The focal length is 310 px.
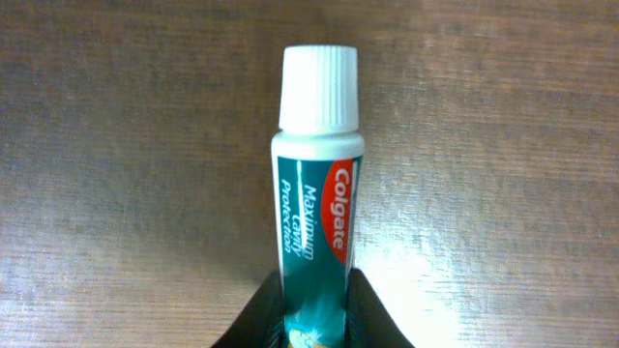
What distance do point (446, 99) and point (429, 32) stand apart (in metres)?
0.02

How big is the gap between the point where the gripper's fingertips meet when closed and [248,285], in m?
0.02

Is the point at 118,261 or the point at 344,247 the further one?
the point at 118,261

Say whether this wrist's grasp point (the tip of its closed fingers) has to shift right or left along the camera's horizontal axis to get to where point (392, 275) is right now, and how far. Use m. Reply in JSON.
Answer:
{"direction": "right", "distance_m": 0.027}

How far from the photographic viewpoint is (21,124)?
0.08 m

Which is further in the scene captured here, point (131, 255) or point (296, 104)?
point (131, 255)

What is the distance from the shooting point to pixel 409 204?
0.307 ft

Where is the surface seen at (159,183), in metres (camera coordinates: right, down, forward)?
(-0.042, 0.003, 0.089)

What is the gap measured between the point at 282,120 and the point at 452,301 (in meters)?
0.08

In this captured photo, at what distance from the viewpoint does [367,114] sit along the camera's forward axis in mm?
86

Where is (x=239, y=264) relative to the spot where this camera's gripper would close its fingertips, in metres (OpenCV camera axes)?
(-0.021, -0.006, 0.002)

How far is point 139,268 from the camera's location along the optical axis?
96 millimetres

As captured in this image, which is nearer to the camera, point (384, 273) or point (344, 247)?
point (344, 247)

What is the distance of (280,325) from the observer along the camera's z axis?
8.3 cm

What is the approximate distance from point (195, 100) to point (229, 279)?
0.182 feet

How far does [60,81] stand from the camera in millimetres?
81

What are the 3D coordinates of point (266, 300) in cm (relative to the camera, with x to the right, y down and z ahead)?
(-0.9, 3.0, 7.4)

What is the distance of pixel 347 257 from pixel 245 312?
0.087 ft

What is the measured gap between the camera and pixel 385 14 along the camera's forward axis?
80 millimetres

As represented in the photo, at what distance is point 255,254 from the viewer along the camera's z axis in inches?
3.79

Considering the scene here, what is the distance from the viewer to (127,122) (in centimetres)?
8.4

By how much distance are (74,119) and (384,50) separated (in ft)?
0.28

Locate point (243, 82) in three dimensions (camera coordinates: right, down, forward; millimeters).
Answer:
(-17, -24, 83)

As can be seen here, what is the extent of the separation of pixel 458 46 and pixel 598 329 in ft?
0.36
